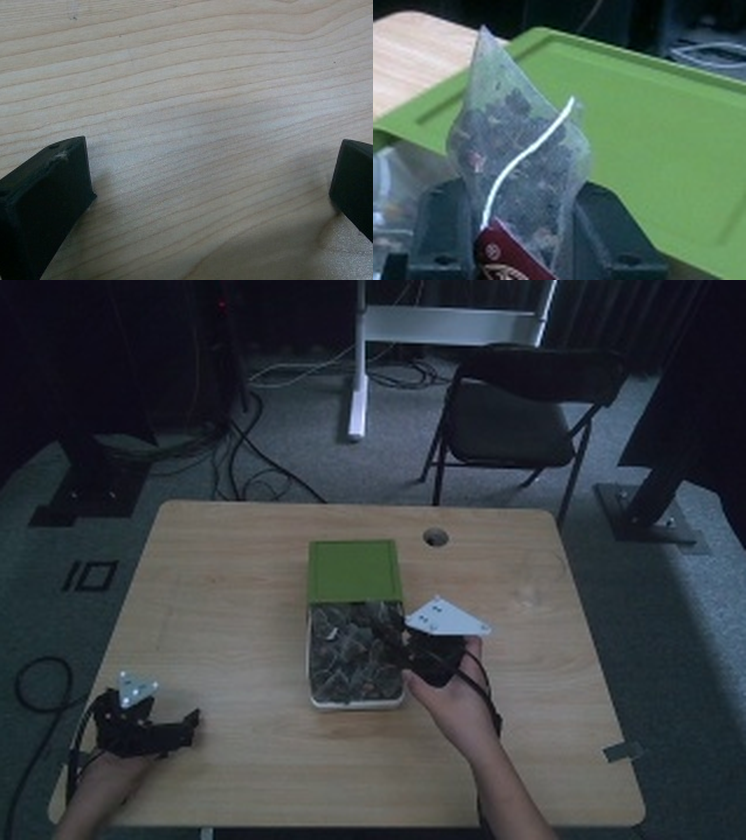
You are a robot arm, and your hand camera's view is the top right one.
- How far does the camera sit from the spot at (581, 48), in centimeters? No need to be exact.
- Roughly 28 centimeters
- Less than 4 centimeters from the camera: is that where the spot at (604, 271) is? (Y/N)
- N
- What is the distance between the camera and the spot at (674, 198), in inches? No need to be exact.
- Roughly 7 inches
